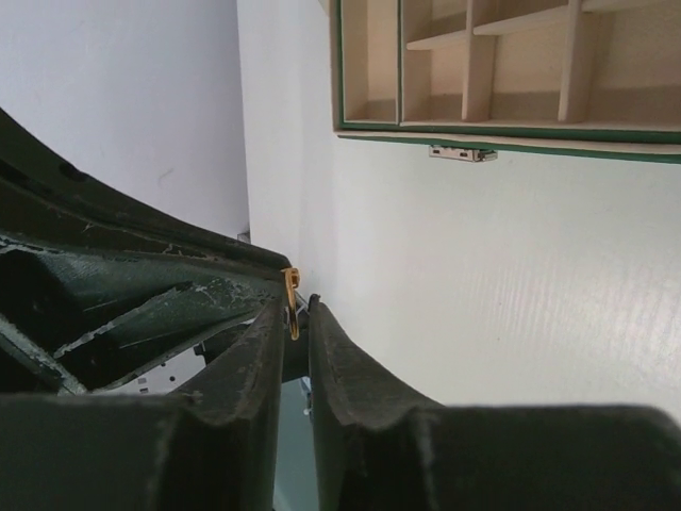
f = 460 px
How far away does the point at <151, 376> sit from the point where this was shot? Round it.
Close to 44cm.
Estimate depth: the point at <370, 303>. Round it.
About 44cm from the camera.
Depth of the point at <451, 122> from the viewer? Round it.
It's about 22cm away.
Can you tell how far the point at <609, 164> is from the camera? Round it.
I'd estimate 22cm.
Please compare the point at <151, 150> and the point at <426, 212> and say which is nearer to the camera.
I'd say the point at <426, 212>.
